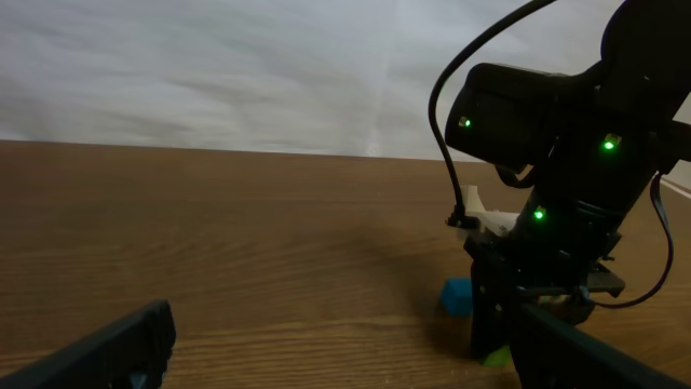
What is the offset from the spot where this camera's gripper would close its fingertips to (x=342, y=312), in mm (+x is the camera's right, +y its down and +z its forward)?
(5, 77, 240)

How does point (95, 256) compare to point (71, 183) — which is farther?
point (71, 183)

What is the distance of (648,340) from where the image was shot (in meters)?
0.365

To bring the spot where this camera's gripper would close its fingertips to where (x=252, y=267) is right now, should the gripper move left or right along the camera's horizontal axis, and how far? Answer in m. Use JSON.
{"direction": "left", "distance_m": 0.091}

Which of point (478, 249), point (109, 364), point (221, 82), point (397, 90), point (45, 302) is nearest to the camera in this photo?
point (109, 364)

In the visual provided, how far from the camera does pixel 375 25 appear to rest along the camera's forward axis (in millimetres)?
570

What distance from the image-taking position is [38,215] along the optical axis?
0.390 meters

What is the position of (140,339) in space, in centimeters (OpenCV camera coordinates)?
(-4.8, 3.5, 8.5)

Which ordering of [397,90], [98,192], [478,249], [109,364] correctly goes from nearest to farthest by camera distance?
[109,364] < [478,249] < [98,192] < [397,90]

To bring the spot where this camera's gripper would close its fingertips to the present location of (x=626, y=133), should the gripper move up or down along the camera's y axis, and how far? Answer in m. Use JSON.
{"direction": "up", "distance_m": 0.070}

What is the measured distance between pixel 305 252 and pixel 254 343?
0.132 metres

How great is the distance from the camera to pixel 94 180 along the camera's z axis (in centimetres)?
46.8

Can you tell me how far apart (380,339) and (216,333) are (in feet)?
0.470

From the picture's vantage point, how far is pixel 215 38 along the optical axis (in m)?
0.528

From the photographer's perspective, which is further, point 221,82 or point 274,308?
point 221,82

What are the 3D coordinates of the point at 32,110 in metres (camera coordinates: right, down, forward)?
(-0.455, -0.126, 0.517)

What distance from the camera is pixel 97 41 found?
1.622ft

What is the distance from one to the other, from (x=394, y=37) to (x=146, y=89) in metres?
0.409

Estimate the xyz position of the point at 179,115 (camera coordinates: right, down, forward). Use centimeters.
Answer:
(-25.9, -13.2, 57.2)

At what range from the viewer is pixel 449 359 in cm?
30.8

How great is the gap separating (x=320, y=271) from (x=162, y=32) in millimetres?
418

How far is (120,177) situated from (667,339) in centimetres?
69.0

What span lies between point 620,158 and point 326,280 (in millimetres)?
270

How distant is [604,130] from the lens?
20.0 centimetres

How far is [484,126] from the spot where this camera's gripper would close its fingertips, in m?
0.192

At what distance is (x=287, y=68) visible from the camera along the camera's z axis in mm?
574

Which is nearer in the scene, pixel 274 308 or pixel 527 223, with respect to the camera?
pixel 527 223
